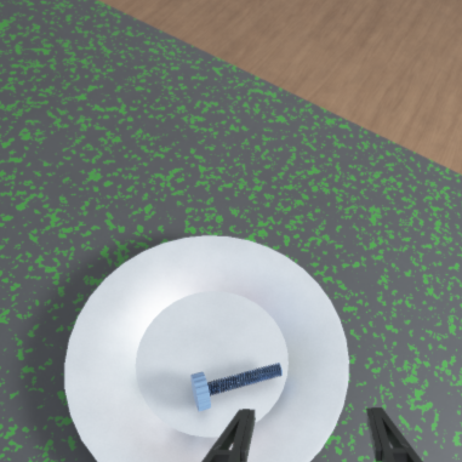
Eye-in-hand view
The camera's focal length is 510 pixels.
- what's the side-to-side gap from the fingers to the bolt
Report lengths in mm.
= 42 to the left
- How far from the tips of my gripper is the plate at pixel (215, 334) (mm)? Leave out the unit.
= 131
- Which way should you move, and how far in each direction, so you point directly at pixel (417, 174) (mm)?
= 88 to the right and 78 up
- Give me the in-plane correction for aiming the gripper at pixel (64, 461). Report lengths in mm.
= 119 to the left and 57 down
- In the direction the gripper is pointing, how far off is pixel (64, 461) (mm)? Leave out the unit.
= 64
